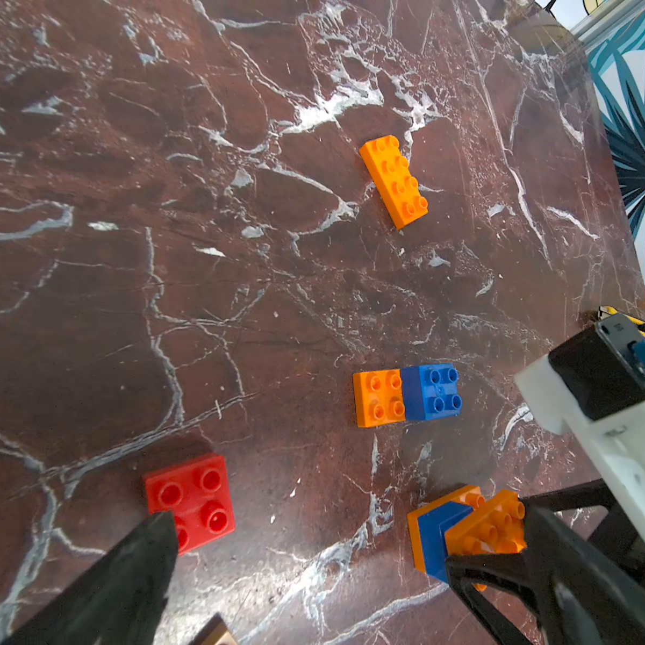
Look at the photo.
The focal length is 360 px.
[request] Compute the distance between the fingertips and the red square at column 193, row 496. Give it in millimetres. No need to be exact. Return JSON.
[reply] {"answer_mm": 91}
